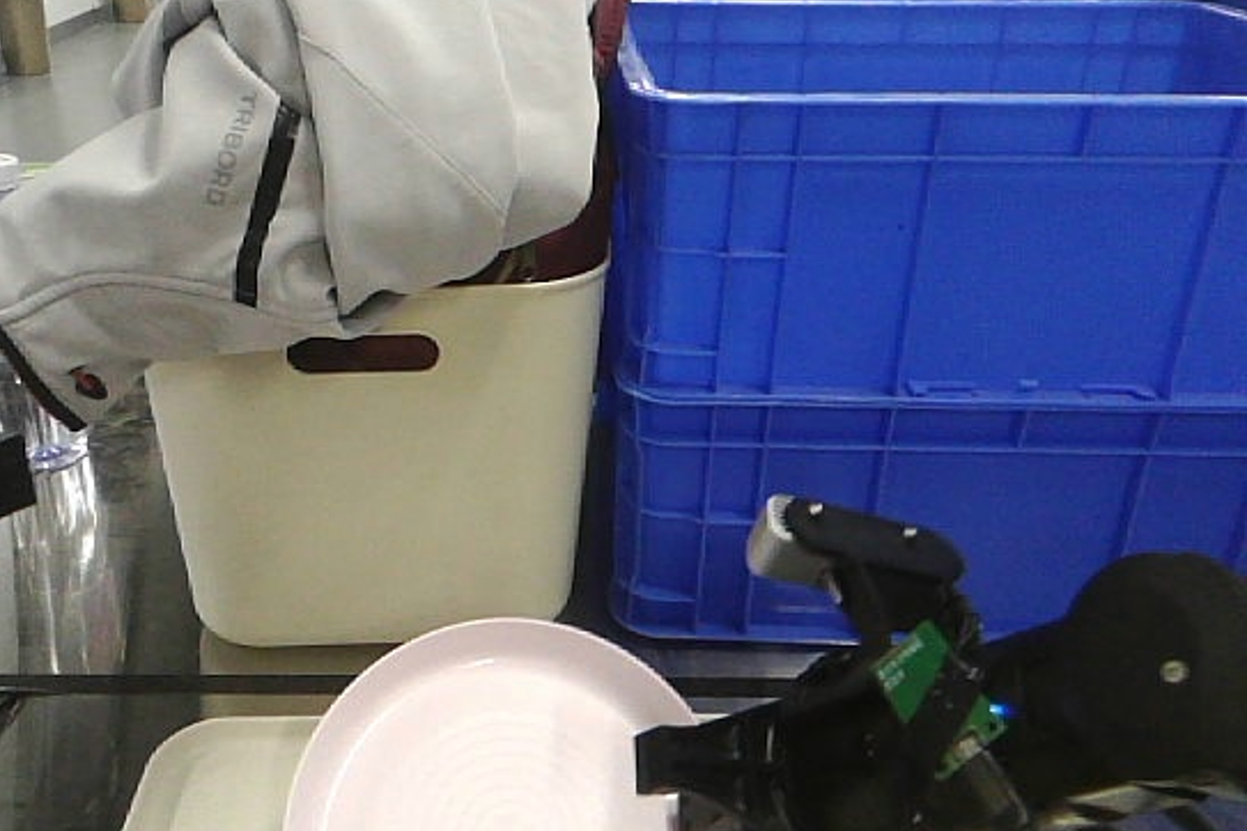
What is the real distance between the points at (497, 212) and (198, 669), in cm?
34.2
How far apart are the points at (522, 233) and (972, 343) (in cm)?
25.7
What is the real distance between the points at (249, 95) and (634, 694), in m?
0.304
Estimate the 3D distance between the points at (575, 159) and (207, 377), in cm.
21.9
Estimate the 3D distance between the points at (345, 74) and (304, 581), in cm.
30.5
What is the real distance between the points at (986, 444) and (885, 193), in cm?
15.8
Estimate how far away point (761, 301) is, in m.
0.579
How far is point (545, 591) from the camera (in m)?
0.652
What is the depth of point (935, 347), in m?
0.591
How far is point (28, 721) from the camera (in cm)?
61.8
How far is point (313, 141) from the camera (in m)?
0.442
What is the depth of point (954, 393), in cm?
59.6
